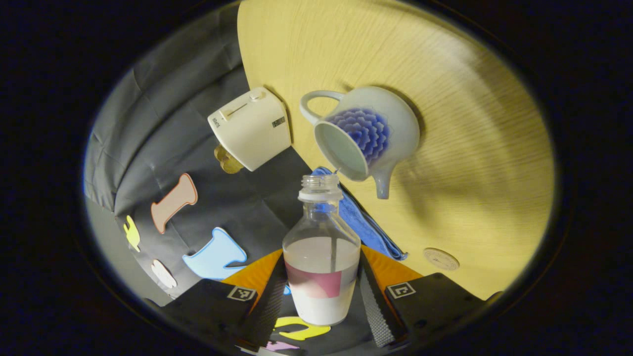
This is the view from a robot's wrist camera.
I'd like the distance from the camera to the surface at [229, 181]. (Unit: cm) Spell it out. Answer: Fifty centimetres
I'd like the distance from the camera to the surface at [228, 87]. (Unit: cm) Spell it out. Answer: Fifty-one centimetres
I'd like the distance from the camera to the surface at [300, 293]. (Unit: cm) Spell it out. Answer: Ten centimetres
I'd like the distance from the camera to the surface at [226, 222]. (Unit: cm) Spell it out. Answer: Forty-seven centimetres
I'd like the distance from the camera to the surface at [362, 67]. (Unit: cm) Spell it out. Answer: Ten centimetres
